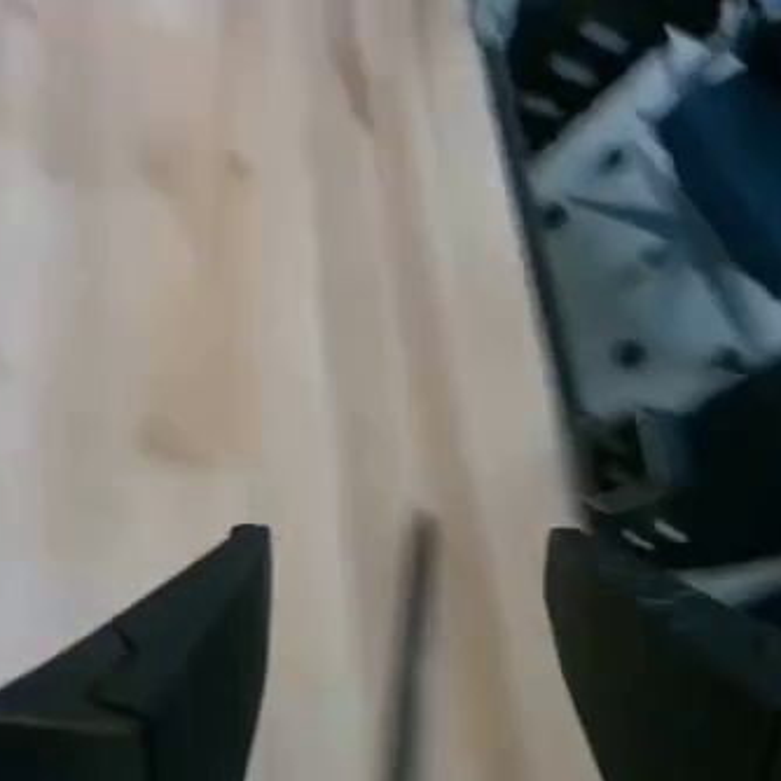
Say how far the tool tip is from the pen located at [405, 667]. Around 229 millimetres to the pen located at [405, 667].
